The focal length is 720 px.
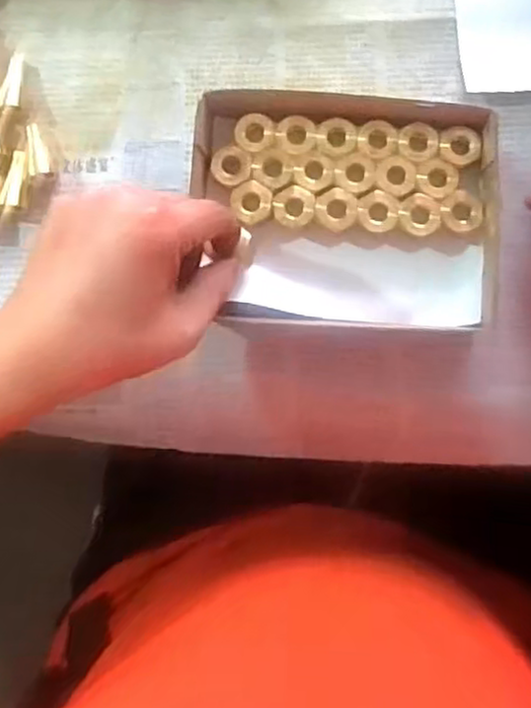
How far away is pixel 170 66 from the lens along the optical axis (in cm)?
41.3

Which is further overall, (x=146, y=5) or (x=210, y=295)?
(x=146, y=5)

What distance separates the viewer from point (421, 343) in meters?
0.393

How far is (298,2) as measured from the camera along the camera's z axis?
0.402 m

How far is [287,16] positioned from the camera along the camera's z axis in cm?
40.4

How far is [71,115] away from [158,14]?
0.266ft

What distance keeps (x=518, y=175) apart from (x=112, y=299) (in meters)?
0.238

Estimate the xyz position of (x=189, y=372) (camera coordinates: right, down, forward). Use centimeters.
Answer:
(-4.1, 0.7, 41.3)

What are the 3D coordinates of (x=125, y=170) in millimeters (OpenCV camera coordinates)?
(-82, -109, 419)

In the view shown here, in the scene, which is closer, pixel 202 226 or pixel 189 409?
pixel 202 226

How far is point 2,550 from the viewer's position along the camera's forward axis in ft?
3.175

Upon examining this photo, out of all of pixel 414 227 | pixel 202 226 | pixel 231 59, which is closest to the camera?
pixel 202 226

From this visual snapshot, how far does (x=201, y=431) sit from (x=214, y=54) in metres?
0.222

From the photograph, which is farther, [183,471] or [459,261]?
[183,471]

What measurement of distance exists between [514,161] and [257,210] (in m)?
0.153

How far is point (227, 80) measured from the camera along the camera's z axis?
40.9 cm

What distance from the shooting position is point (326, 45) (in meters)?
0.402

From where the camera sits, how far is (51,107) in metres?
0.417

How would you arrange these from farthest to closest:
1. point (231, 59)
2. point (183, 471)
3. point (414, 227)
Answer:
point (183, 471), point (231, 59), point (414, 227)

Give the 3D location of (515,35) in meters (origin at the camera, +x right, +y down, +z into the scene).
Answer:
(0.149, -0.188, 0.388)

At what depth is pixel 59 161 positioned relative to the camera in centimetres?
41.9

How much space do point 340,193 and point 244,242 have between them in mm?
59

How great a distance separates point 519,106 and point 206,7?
20.0cm
